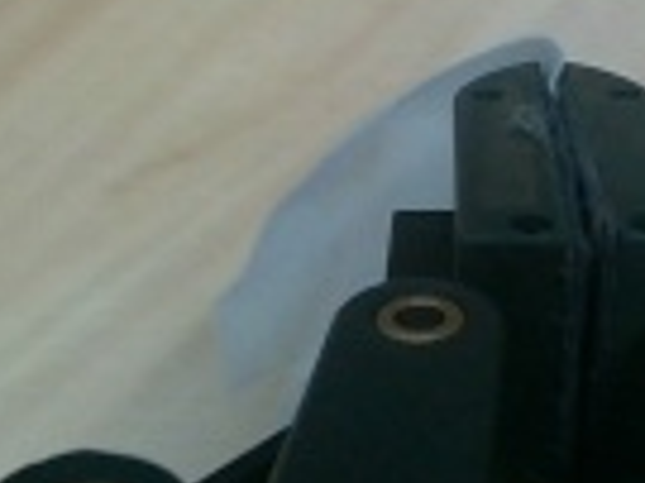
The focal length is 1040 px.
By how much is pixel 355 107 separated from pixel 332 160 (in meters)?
0.014

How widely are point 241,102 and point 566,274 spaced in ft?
0.490

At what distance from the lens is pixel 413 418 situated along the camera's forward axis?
0.207ft

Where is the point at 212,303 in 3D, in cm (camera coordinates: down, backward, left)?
(1.1, -20.6, 2.0)

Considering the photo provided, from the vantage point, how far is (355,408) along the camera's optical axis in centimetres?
6.4

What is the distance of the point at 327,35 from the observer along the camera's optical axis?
221 millimetres

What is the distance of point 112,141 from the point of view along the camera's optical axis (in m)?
0.224

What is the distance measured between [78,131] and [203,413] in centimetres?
6.8

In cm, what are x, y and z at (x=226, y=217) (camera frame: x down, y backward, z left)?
(-0.5, -21.2, 1.8)

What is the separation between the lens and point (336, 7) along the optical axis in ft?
0.733

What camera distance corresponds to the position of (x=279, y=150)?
214 mm

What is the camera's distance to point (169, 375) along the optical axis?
0.666 ft

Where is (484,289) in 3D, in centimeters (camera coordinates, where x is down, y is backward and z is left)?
(0.4, -8.0, -1.3)

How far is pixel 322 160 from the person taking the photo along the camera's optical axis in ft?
0.692

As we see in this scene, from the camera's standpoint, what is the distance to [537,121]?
0.313ft
